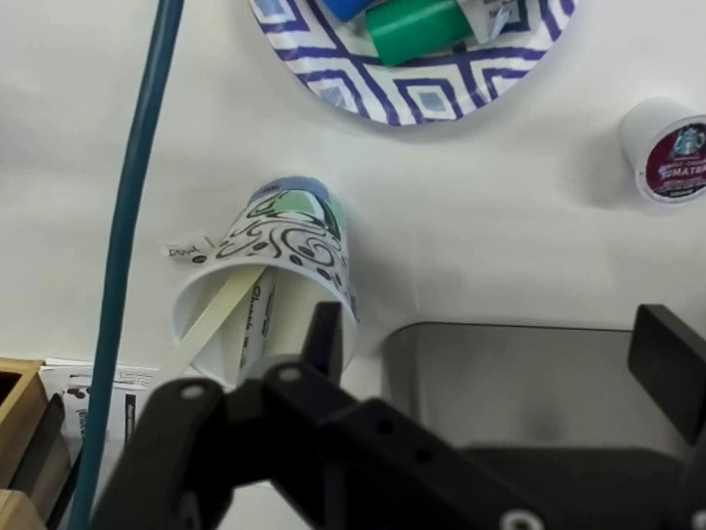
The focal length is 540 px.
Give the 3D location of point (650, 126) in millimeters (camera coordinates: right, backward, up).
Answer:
(150, -265, 70)

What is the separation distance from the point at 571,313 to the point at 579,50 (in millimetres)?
179

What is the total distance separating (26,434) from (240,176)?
10.36 inches

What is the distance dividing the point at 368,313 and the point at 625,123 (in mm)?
203

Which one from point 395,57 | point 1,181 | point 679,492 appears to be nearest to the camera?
point 679,492

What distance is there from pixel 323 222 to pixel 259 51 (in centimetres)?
9.8

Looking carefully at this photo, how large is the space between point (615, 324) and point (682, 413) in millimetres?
271

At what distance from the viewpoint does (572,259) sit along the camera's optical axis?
0.349 meters

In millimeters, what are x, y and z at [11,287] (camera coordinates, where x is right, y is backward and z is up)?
(-238, -393, -16)

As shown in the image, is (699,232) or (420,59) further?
(699,232)

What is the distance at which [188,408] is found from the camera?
10.4 centimetres

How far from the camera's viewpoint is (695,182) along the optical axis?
27.0 centimetres

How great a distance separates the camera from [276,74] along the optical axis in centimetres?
29.7

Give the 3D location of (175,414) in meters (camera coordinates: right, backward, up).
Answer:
(-0.033, -0.103, -0.028)

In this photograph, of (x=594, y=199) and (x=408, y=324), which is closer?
(x=594, y=199)

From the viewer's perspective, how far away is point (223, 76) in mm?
300

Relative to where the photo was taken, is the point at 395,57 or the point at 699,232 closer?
the point at 395,57

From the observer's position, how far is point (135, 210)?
0.231m

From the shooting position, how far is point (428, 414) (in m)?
0.321

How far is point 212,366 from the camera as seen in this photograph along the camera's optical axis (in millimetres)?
261

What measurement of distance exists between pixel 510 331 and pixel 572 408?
70 mm

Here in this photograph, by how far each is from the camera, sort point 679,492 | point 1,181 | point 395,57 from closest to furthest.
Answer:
point 679,492
point 395,57
point 1,181

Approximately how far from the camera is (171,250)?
0.364m
